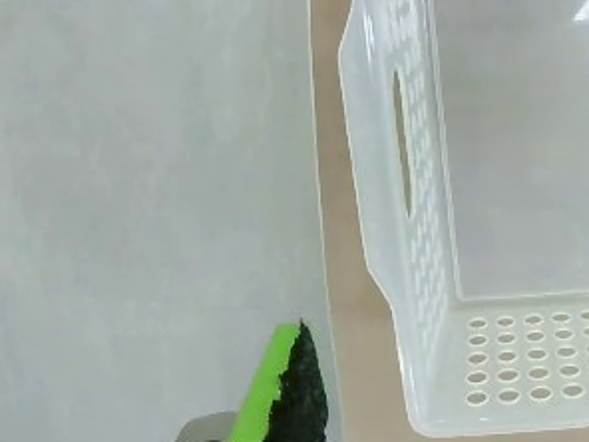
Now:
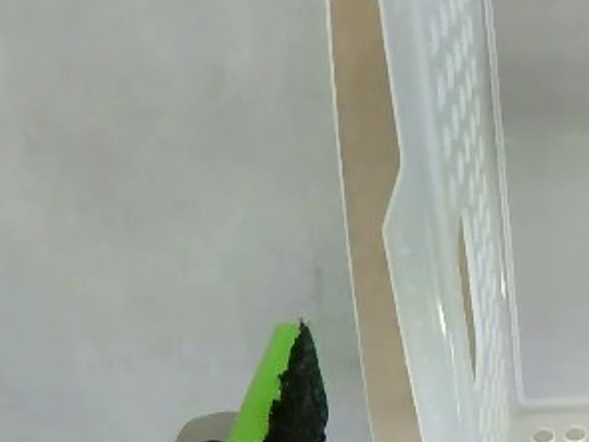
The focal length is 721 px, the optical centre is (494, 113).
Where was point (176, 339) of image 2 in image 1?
[156, 389]
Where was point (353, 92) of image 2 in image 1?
[325, 15]
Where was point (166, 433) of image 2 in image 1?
out of view
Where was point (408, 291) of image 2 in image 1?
[356, 106]
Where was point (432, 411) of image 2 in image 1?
[373, 221]
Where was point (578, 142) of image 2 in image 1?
[495, 52]
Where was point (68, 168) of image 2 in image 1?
[57, 215]
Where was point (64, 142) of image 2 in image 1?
[55, 190]
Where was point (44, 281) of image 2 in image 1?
[29, 328]
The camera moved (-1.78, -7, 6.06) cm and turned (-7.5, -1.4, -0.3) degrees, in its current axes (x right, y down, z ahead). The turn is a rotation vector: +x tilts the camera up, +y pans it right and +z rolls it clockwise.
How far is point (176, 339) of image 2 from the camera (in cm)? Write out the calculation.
Same point in image 1: (156, 389)
Lens distortion: too large to triangulate
Estimated depth ≈ 132.9 cm
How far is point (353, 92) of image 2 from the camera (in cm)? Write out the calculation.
Same point in image 1: (325, 15)
Lens distortion: small
Corrected for the turn = (325, 15) rotated by (7.5, 1.4, 0.3) degrees = (340, -83)
Parallax in y = -83 − 92 = -175 px
Pixels from centre = -83 − 113 = -196 px
Depth = (focal length × move down − pixels from centre × move ahead) / parallax = (721 × (-7) − (-196) × 6.06) / (-175) = (-5047 − (-1187.76)) / (-175) = -3859.24 / (-175) = 22.1 cm
